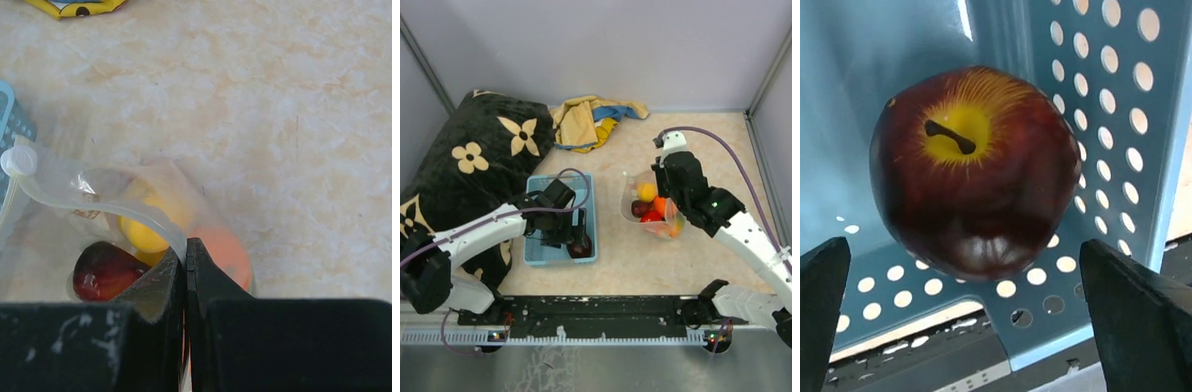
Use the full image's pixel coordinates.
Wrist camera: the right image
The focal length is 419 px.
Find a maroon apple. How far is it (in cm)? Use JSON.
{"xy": [973, 169], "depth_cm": 12.6}
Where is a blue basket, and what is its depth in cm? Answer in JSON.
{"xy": [1149, 99], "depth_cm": 11.9}
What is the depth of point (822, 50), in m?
0.151
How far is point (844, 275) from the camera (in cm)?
14.4
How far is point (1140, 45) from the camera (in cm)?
11.5
